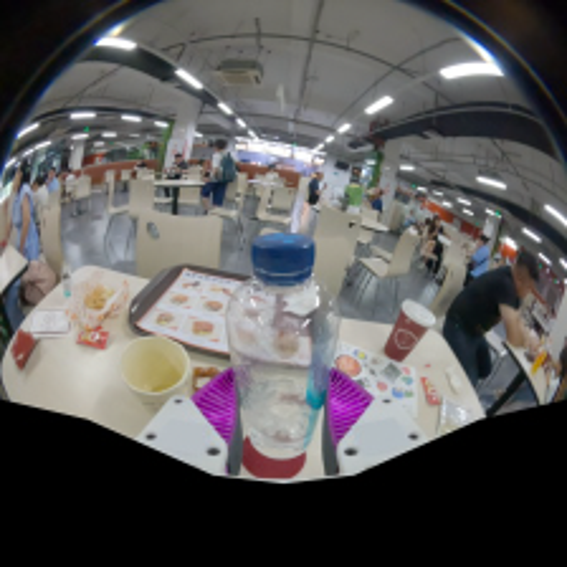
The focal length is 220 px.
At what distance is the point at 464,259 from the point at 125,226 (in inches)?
231.18

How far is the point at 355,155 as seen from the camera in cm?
637.5

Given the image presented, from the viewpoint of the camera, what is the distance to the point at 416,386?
1.240 feet

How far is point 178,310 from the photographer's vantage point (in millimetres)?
440

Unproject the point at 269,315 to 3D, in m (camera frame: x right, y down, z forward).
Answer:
(-0.006, 0.013, 0.087)

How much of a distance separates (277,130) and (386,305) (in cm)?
678.9

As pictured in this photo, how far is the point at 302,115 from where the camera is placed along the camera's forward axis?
515.8 cm

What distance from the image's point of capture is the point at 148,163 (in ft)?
14.526

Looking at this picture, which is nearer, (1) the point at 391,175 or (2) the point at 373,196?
(2) the point at 373,196

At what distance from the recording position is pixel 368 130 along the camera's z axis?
5021mm

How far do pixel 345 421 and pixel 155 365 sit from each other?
27.5cm

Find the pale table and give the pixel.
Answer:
(77, 380)

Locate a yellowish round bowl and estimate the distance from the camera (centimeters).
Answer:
(155, 368), 25.3 centimeters

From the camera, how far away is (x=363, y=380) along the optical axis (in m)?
0.380

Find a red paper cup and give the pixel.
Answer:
[411, 327]

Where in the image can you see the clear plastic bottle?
(279, 342)

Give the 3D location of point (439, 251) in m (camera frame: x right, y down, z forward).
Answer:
(3.376, -0.667, 3.934)

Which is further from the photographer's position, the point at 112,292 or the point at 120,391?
the point at 112,292

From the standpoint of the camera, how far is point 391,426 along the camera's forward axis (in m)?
0.068

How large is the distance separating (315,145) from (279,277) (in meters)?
7.900

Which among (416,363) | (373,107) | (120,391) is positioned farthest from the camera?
(373,107)
